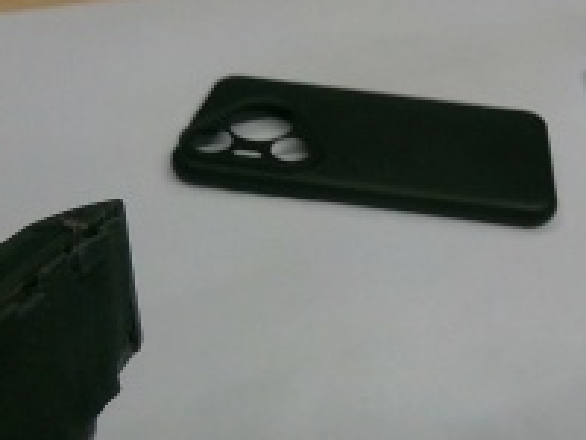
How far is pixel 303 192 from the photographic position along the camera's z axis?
0.880ft

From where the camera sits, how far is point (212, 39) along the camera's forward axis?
372 mm

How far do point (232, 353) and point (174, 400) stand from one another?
0.077ft

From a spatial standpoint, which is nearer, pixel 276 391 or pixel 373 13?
pixel 276 391

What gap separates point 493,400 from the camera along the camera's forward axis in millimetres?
197

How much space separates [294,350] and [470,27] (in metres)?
0.257

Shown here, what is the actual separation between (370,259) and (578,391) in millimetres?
88

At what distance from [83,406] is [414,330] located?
156 mm

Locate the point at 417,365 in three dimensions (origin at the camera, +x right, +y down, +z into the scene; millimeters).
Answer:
(42, 48, 209)

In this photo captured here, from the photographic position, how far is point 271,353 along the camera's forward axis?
21.5 cm

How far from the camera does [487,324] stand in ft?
0.720

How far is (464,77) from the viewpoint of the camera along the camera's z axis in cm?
34.0

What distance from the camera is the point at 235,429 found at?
0.643ft

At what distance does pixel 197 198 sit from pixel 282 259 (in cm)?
5.0

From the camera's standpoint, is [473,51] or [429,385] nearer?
[429,385]

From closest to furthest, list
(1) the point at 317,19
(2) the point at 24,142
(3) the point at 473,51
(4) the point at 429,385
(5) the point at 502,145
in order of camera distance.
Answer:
(4) the point at 429,385 → (5) the point at 502,145 → (2) the point at 24,142 → (3) the point at 473,51 → (1) the point at 317,19

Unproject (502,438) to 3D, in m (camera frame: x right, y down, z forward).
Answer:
(0.064, 0.067, 0.188)

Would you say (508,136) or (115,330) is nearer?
(115,330)

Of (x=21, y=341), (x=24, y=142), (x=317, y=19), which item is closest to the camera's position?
(x=21, y=341)

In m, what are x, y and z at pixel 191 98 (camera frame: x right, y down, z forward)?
(-0.049, -0.061, 0.328)

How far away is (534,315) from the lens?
0.221 meters

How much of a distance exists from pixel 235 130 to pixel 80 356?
0.222 meters

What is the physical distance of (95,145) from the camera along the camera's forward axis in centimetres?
30.1
